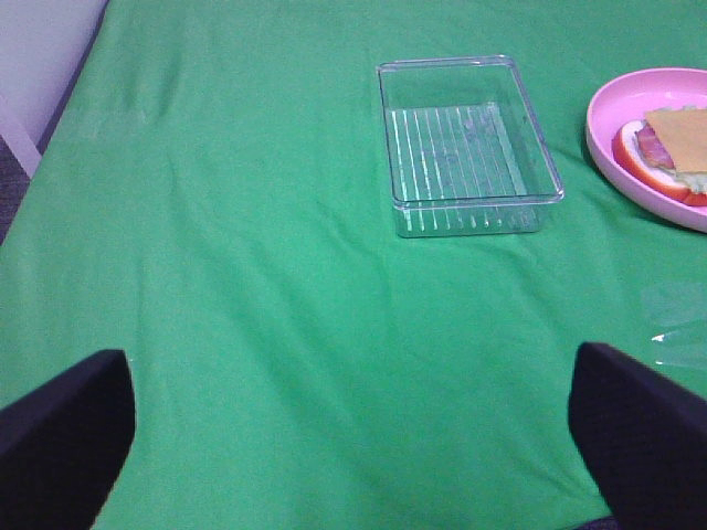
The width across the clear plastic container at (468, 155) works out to 5.5 in.
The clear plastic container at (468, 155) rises 1.8 in from the table.
